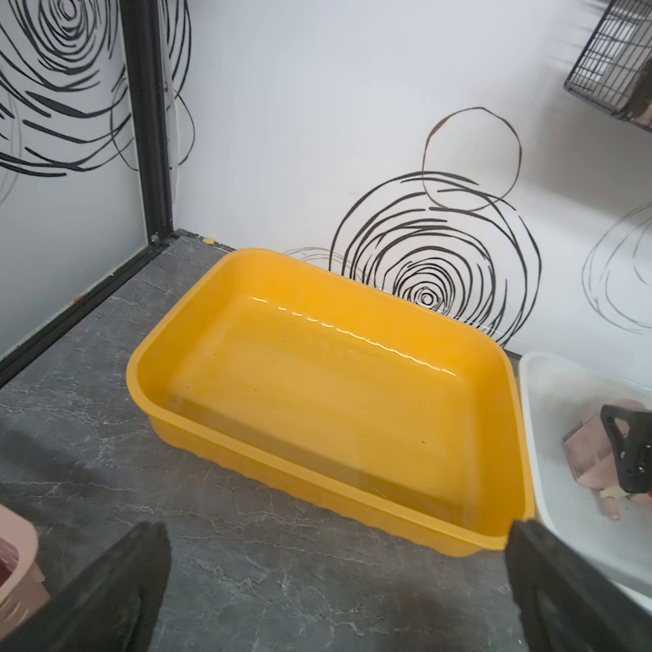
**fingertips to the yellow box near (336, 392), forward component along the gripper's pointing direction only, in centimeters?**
~27.6 cm

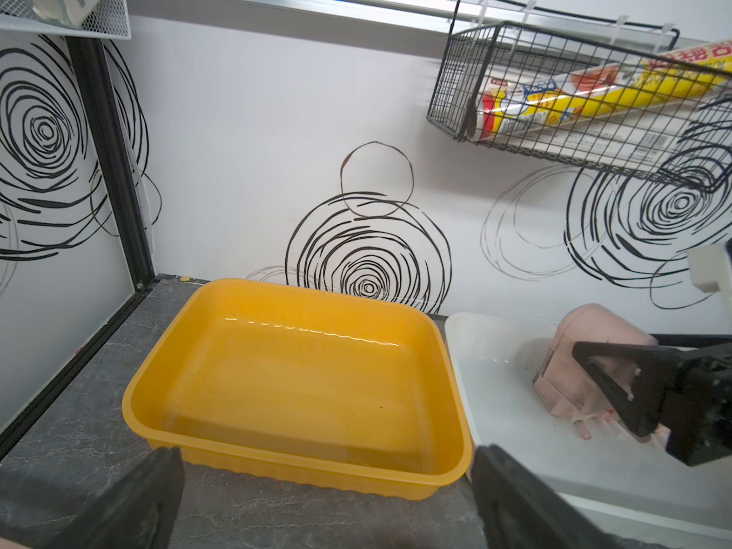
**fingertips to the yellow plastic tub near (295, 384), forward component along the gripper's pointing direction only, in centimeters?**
~25.5 cm

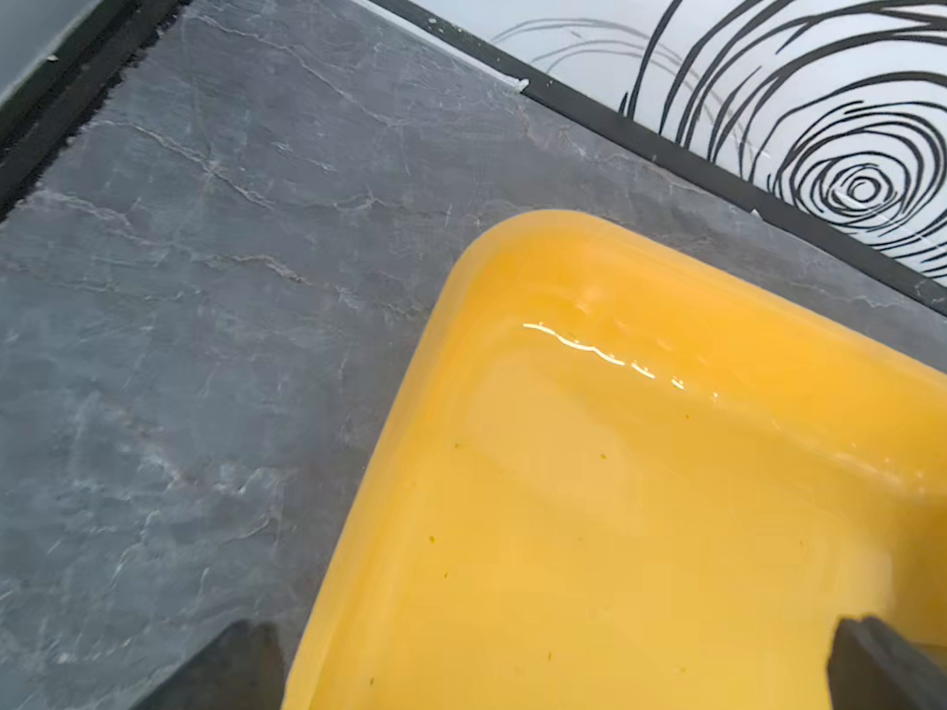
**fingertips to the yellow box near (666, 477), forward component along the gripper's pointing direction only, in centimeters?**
~15.5 cm

